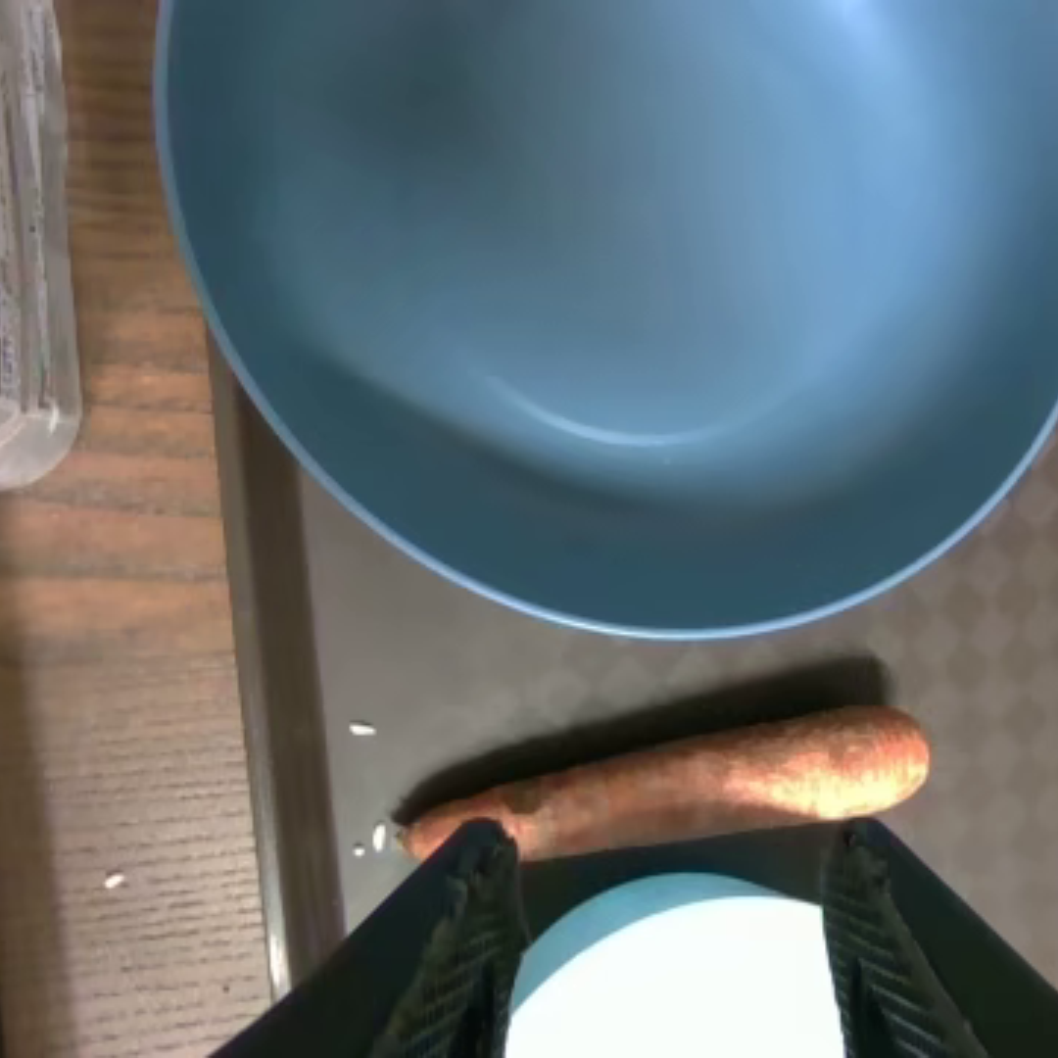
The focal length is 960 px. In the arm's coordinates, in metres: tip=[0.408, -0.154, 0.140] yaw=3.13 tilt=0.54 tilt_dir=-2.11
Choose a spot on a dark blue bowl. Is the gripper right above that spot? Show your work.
Dark blue bowl: pixel (645, 260)
Going straight down, the gripper lands at: (488, 668)
Offset right in the picture ≈ 0.037 m
Offset up in the picture ≈ 0.101 m
Picture right, in the arm's axes = (cos(yaw), sin(yaw)) = (cos(3.13), sin(3.13)) = (-1.000, 0.012)
Picture up, in the arm's axes = (-sin(yaw), cos(yaw)) = (-0.012, -1.000)
Move = offset right × picture right + offset up × picture up = 0.037 × (-1.000, 0.012) + 0.101 × (-0.012, -1.000) = (-0.038, -0.101) m
Goal = tip + move = (0.408, -0.154) + (-0.038, -0.101) = (0.370, -0.255) m
Distance to move = √((-0.038)² + (-0.101)²) = 0.108 m
Lined up (within 0.02 m)? 0.108 ≥ 0.02, so no
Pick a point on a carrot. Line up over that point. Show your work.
Carrot: pixel (827, 765)
Going straight down, the gripper lands at: (488, 668)
Offset right in the picture ≈ 0.077 m
Offset up in the picture ≈ -0.021 m
Picture right, in the arm's axes = (cos(yaw), sin(yaw)) = (cos(3.13), sin(3.13)) = (-1.000, 0.012)
Picture up, in the arm's axes = (-sin(yaw), cos(yaw)) = (-0.012, -1.000)
Move = offset right × picture right + offset up × picture up = 0.077 × (-1.000, 0.012) + (-0.021) × (-0.012, -1.000) = (-0.077, 0.022) m
Goal = tip + move = (0.408, -0.154) + (-0.077, 0.022) = (0.331, -0.132) m
Distance to move = √((-0.077)² + 0.022²) = 0.080 m
Lined up before the move (within 0.02 m)? 0.080 ≥ 0.02, so no
